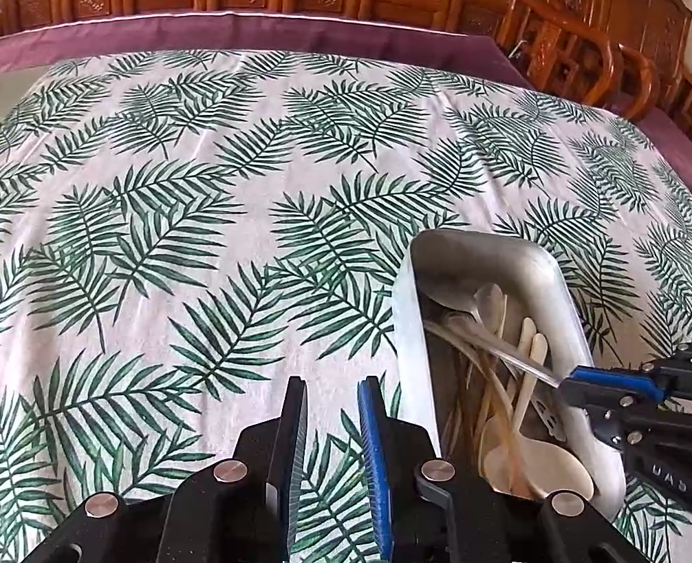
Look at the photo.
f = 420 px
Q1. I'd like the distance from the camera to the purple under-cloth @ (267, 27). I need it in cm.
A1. 90.6 cm

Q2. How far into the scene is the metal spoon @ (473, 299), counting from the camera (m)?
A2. 0.306 m

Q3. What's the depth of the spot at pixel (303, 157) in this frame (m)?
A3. 0.404 m

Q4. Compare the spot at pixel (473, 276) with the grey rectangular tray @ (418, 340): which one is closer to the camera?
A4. the grey rectangular tray @ (418, 340)

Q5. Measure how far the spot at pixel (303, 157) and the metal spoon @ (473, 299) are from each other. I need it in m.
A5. 0.216 m

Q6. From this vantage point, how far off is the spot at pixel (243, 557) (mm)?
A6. 66 mm

